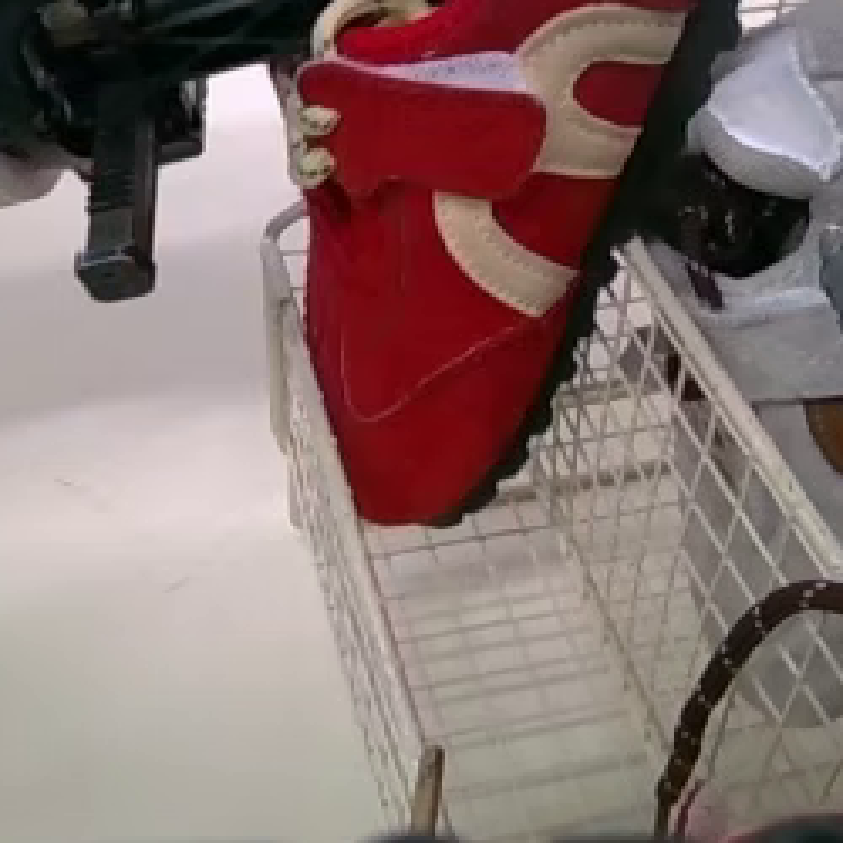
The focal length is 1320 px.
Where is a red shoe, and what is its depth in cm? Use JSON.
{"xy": [487, 139], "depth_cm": 20.3}
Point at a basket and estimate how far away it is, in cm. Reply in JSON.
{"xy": [534, 638], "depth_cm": 34.8}
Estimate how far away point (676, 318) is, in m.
0.237
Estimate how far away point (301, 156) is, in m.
0.215
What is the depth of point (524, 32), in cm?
19.7
